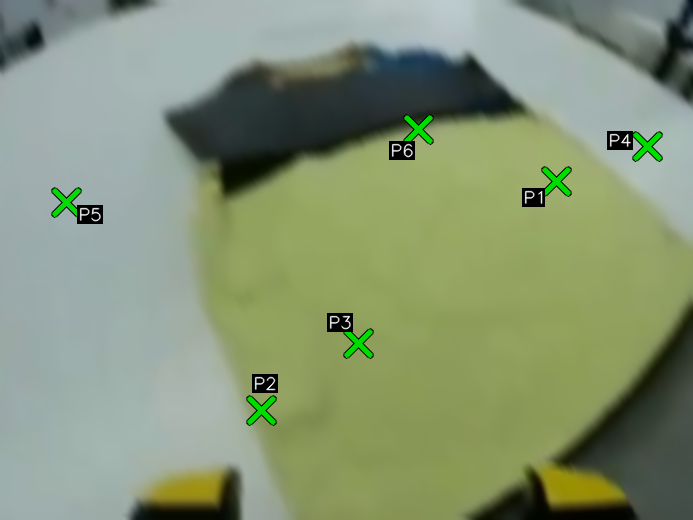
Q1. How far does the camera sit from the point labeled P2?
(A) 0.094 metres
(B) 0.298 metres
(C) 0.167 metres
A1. C

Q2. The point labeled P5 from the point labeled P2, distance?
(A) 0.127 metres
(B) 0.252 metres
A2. B

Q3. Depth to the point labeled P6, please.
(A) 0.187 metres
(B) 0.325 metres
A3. B

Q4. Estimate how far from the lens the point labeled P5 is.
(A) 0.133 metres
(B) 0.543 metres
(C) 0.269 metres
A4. C

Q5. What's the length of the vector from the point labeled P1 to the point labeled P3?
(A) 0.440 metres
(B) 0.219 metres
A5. B

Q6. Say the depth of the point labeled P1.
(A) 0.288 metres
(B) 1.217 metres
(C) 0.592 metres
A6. A

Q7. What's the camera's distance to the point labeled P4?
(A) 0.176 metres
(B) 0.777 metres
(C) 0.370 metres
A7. C

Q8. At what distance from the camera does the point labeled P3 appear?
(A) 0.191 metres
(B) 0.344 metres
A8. A

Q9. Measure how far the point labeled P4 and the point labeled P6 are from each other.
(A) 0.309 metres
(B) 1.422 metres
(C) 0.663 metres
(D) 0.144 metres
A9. A

